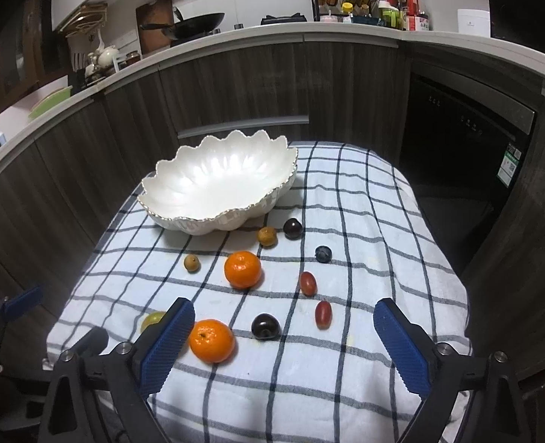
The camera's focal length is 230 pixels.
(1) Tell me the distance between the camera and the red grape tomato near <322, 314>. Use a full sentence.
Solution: Judging by eye, the red grape tomato near <322, 314> is 8.6 inches from the camera.
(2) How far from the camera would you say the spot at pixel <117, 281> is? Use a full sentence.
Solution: The z-distance from the camera to the spot at pixel <117, 281> is 11.7 inches.
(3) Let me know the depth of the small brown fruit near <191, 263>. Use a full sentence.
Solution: From the lens, the small brown fruit near <191, 263> is about 11.5 inches away.
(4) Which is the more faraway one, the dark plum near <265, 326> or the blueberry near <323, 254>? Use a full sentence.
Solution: Of the dark plum near <265, 326> and the blueberry near <323, 254>, the one with the larger depth is the blueberry.
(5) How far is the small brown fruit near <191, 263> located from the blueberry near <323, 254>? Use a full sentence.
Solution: The straight-line distance between the small brown fruit near <191, 263> and the blueberry near <323, 254> is 6.8 inches.
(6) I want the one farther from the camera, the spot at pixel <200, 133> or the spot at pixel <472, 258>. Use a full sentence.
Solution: Of the spot at pixel <200, 133> and the spot at pixel <472, 258>, the one with the larger depth is the spot at pixel <200, 133>.
